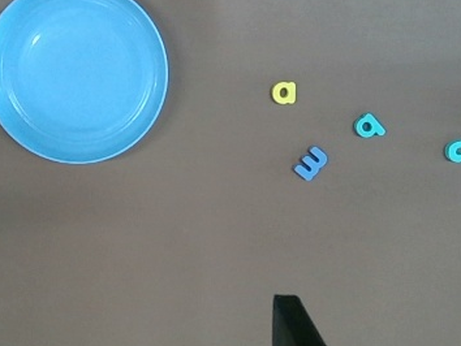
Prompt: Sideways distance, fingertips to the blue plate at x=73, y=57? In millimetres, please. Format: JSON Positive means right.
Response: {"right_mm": -83}

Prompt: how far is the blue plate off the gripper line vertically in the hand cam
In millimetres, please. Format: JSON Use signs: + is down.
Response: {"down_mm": -92}

